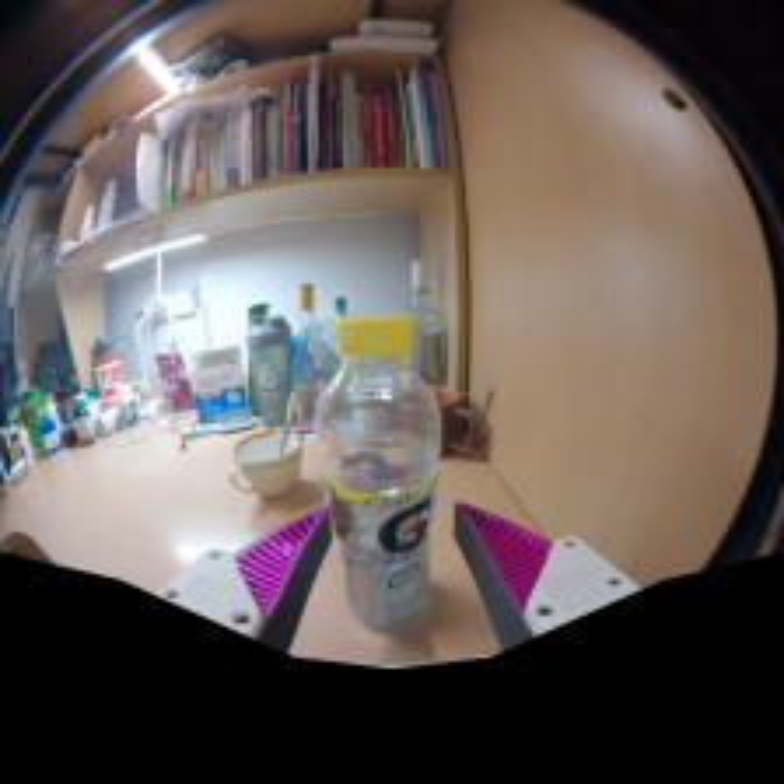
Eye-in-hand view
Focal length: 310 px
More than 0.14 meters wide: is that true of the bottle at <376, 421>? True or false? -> false
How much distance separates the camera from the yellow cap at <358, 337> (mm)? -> about 148 millimeters
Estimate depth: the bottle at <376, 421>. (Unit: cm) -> about 15.0 centimeters
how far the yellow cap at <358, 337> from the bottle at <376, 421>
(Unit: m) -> about 0.042 meters
